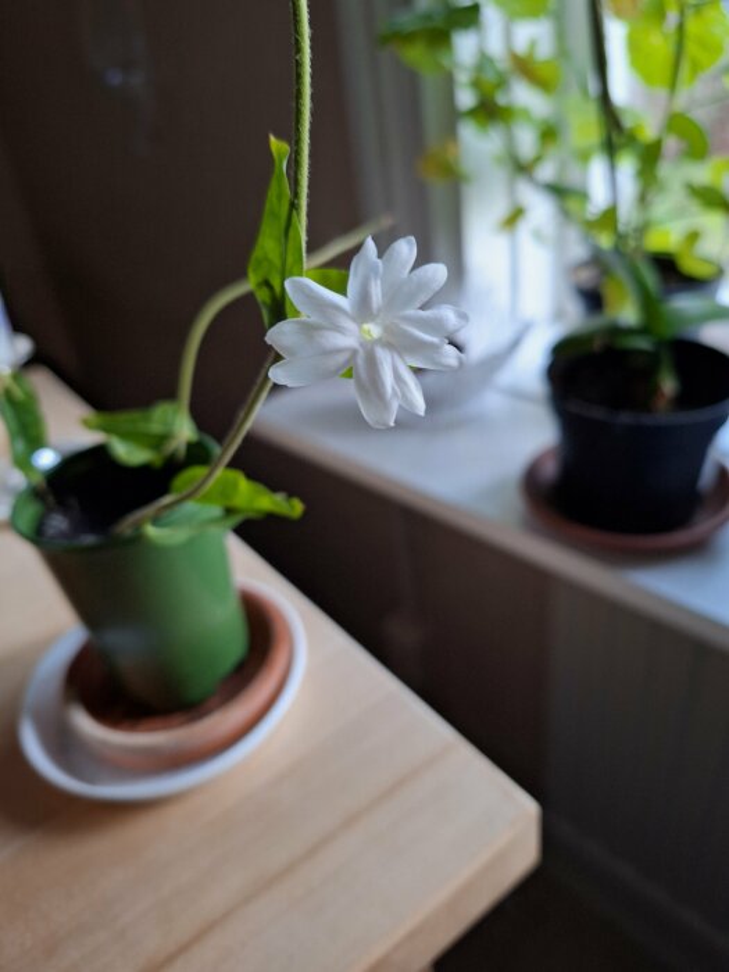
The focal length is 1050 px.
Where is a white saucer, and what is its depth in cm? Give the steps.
Position in the image: (121, 781)
Endpoints: (24, 750), (299, 686)
Apparent size = √((299 − 24)² + (750 − 686)²) = 282 px
Physical size ≈ 12.7 cm
Depth = focal length × physical size / apparent size = 1050 × 12.7 / 282 = 47.3 cm
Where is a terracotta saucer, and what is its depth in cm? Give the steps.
Position in the image: (183, 726)
Endpoints: (75, 738), (289, 663)
Apparent size = √((289 − 75)² + (738 − 663)²) = 227 px
Physical size ≈ 10.4 cm
Depth = focal length × physical size / apparent size = 1050 × 10.4 / 227 = 48.1 cm
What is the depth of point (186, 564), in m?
0.447
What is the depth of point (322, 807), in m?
0.450
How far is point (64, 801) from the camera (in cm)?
46.3
